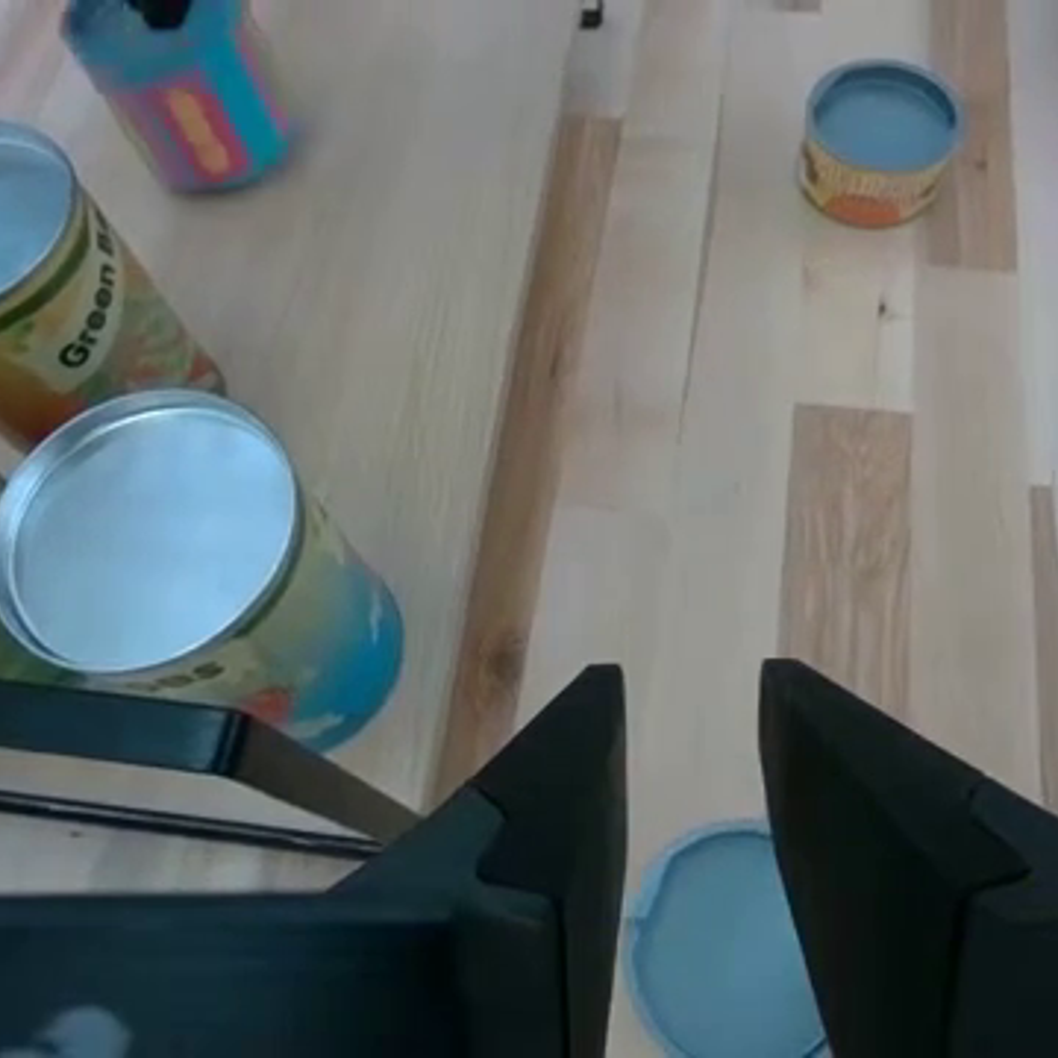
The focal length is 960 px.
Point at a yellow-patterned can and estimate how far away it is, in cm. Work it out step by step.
Pixel: (883, 119)
Opposite edges: (872, 227), (891, 64)
Apparent size = √((891 - 872)² + (227 - 64)²) = 164 px
True size ≈ 7.2 cm
Depth = focal length · true size / apparent size = 960 · 7.2 / 164 = 42.1 cm
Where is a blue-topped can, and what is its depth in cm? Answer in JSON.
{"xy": [171, 54], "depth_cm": 31.9}
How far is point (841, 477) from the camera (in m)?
0.365
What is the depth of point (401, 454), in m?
0.327
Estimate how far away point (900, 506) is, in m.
0.360
